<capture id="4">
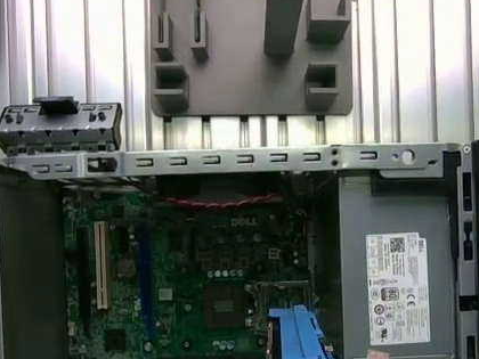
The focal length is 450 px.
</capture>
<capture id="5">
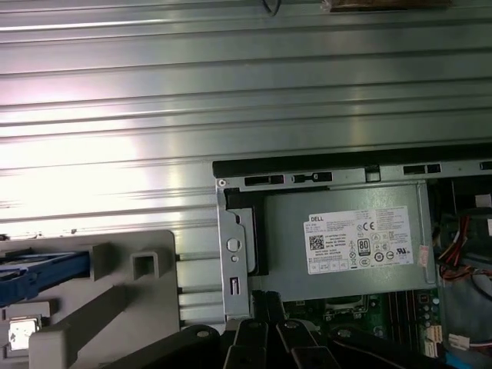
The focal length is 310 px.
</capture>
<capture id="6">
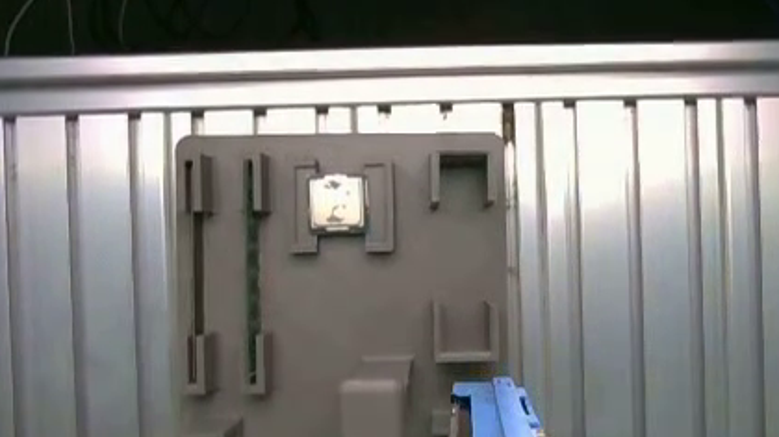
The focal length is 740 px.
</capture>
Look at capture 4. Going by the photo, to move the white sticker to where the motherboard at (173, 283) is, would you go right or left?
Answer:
left
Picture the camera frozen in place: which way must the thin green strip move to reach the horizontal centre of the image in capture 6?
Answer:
right
